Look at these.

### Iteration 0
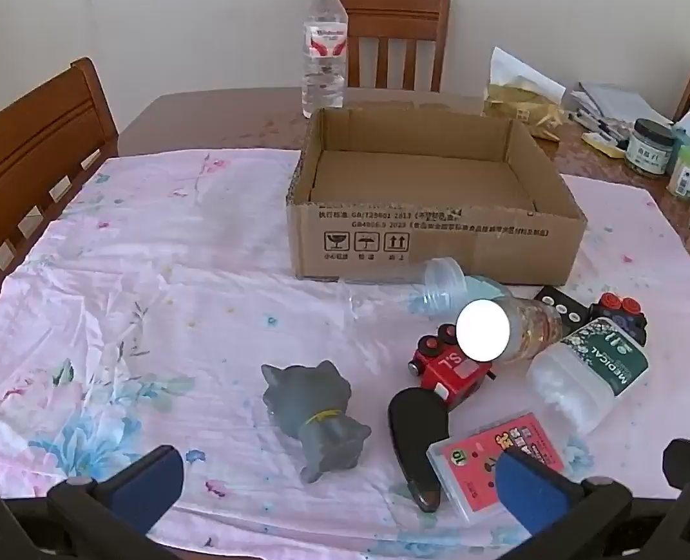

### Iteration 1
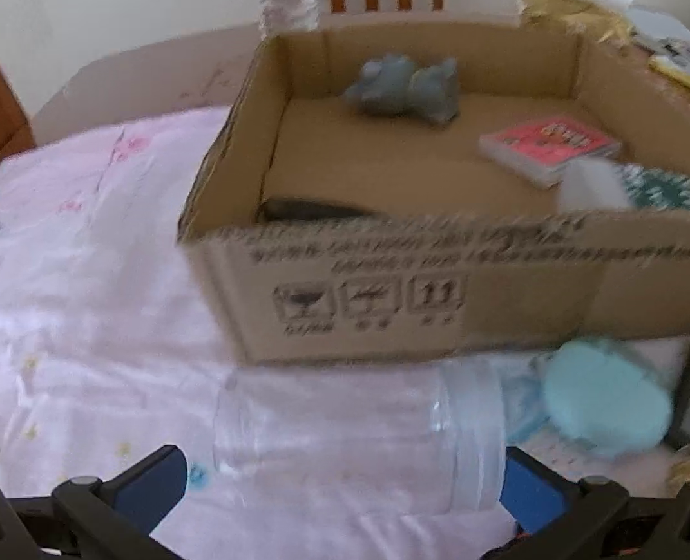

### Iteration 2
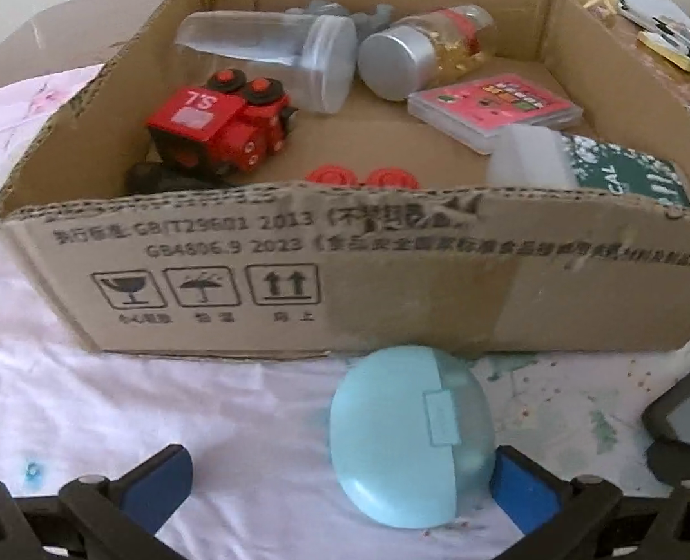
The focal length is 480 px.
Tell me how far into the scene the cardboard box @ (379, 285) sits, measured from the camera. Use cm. 13
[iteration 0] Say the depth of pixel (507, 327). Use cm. 28
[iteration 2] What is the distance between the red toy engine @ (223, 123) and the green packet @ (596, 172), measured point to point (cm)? 14
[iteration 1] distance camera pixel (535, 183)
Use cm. 25
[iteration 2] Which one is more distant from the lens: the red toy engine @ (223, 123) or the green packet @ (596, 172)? red toy engine
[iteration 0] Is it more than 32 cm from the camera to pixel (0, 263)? yes
